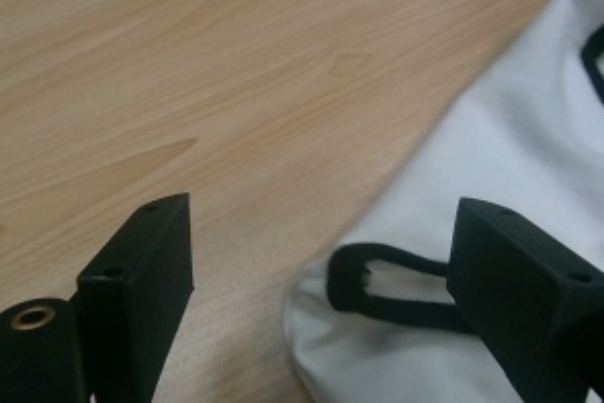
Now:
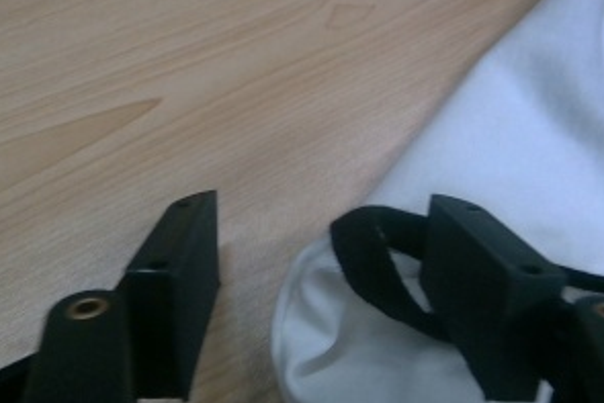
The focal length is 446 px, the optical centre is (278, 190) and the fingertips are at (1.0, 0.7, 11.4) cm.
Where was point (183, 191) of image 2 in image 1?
[216, 211]
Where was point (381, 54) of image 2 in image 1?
[377, 94]
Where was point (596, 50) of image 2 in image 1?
[557, 85]
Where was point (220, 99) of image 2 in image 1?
[244, 136]
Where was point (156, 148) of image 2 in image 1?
[195, 178]
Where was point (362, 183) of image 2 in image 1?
[361, 201]
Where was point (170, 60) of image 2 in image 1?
[204, 106]
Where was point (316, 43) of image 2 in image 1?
[322, 88]
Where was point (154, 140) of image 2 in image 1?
[193, 171]
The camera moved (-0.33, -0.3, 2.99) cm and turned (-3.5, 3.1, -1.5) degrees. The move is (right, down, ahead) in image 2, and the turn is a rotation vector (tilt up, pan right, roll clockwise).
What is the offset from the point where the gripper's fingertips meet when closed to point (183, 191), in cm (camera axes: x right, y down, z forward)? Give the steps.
In image 1: (216, 211)
Lens distortion: small
Corrected for the turn = (216, 211) rotated by (3.5, -3.1, 1.5) degrees = (191, 182)
Disparity in y = 182 - 191 = -9 px, too small to triangulate
Depth: about 12.0 cm
Right of the camera = (x - centre x) * depth / focal length = (183 - 278) * 12.0 / 446 = -2.6 cm
Down from the camera = (y - centre y) * depth / focal length = (191 - 190) * 12.0 / 446 = 0.0 cm
From the fingertips = (right, down, depth) - fingertips = (-2.6, 0.0, 12.0) - (1.0, 0.7, 11.4) = (-3.6, -0.7, 0.6) cm
Would the fingertips close on that exact spot? maybe
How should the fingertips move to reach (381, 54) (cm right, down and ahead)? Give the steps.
In image 1: (377, 94)
Lens distortion: small
Corrected for the turn = (377, 94) rotated by (3.5, -3.1, 1.5) degrees = (356, 69)
Disparity in x = 356 - 381 = -25 px
Pixels from centre = 356 - 278 = 78 px
Depth = (focal length * move right - pixels from centre * move ahead) / disparity = (446 * (-0.33) - 78 * 2.99) / (-25) = (-147.18 - 233.22) / (-25) = -380.4 / (-25) = 15.2 cm
Right of the camera = (x - centre x) * depth / focal length = (381 - 278) * 15.2 / 446 = 3.5 cm
Down from the camera = (y - centre y) * depth / focal length = (54 - 190) * 15.2 / 446 = -4.6 cm
From the fingertips = (right, down, depth) - fingertips = (3.5, -4.6, 15.2) - (1.0, 0.7, 11.4) = (2.5, -5.3, 3.8) cm
Would the fingertips close on that exact spot? no
